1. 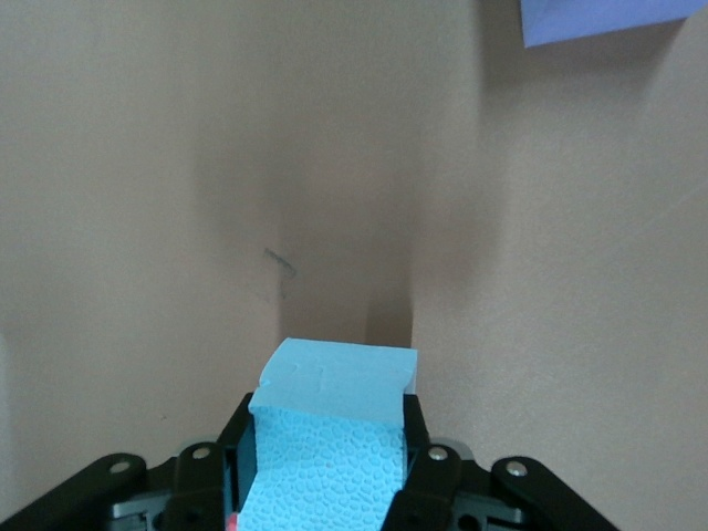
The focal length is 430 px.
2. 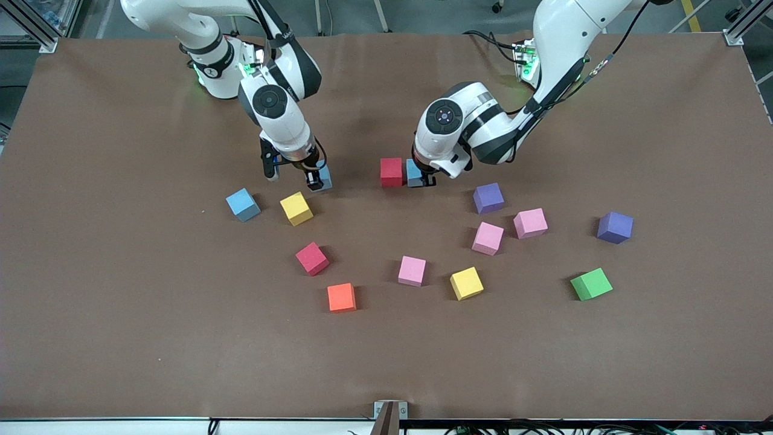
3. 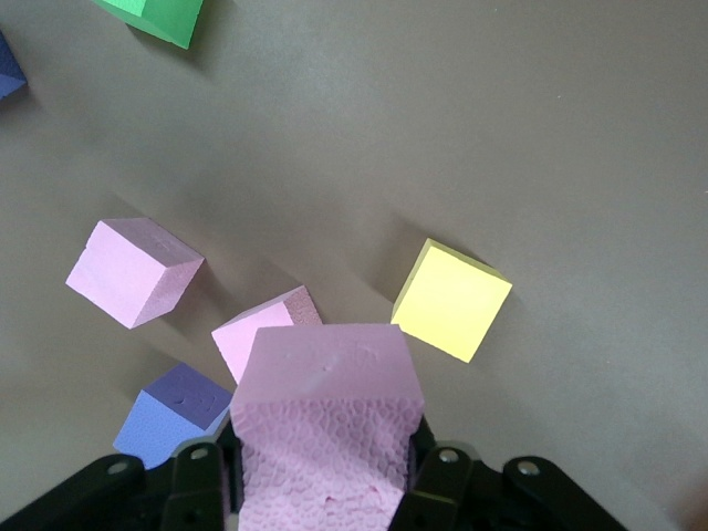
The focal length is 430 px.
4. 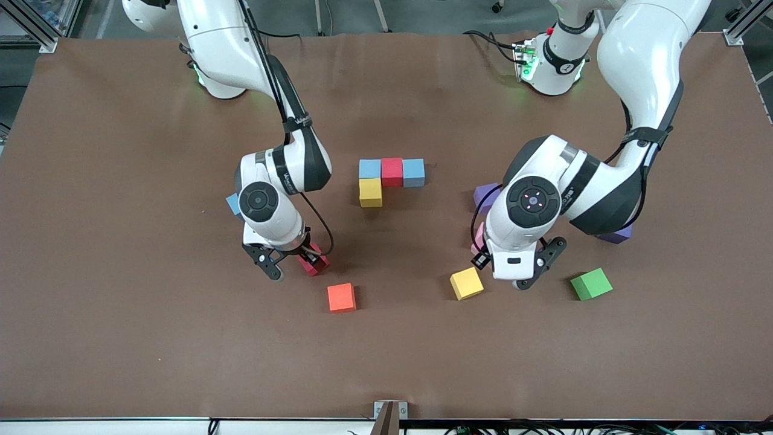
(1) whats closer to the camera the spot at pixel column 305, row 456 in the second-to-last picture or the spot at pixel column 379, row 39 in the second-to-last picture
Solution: the spot at pixel column 305, row 456 in the second-to-last picture
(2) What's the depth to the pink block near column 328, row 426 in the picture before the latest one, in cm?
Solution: 12.5 centimetres
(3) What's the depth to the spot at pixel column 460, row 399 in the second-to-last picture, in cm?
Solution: 36.2 centimetres
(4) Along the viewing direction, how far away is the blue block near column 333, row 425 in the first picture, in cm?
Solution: 13.4 centimetres
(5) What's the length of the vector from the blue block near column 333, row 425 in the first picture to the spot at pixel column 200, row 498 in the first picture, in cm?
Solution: 5.1 centimetres
